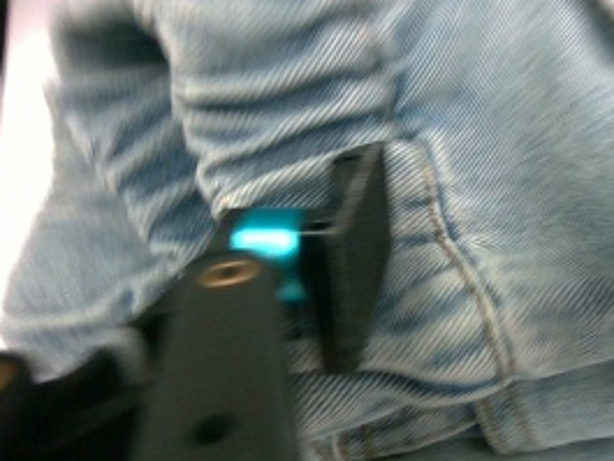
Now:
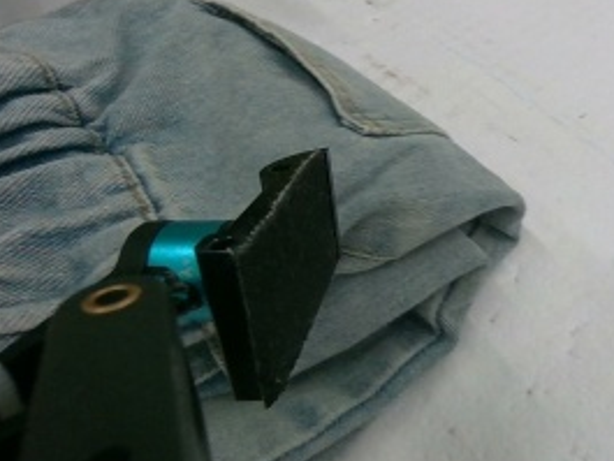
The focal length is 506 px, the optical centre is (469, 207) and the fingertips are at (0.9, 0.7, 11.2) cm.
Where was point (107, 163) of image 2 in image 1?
[412, 163]
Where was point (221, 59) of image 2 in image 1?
[529, 21]
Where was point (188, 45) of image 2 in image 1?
out of view
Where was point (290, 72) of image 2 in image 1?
out of view
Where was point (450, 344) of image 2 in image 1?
out of view
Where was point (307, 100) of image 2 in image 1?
out of view
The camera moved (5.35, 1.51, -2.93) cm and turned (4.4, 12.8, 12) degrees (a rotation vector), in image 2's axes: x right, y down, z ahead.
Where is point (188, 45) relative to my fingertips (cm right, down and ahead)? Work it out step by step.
Match in image 1: out of view, so can't triangulate
Depth by eye ≈ 16.7 cm
Right of the camera = (x - centre x) · depth / focal length = (188 - 469) · 16.7 / 506 = -9.3 cm
Down from the camera = (y - centre y) · depth / focal length = (45 - 207) · 16.7 / 506 = -5.3 cm
From the fingertips = (right, down, depth) - fingertips = (-9.3, -5.3, 16.7) - (0.9, 0.7, 11.2) = (-10.2, -6.0, 5.5) cm
Between the fingers? no
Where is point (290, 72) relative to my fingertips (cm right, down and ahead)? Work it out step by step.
Match in image 1: out of view, so can't triangulate
Depth by eye ≈ 16.9 cm
Right of the camera = (x - centre x) · depth / focal length = (290 - 469) · 16.9 / 506 = -6.0 cm
Down from the camera = (y - centre y) · depth / focal length = (72 - 207) · 16.9 / 506 = -4.5 cm
From the fingertips = (right, down, depth) - fingertips = (-6.0, -4.5, 16.9) - (0.9, 0.7, 11.2) = (-6.9, -5.2, 5.7) cm
Between the fingers? no
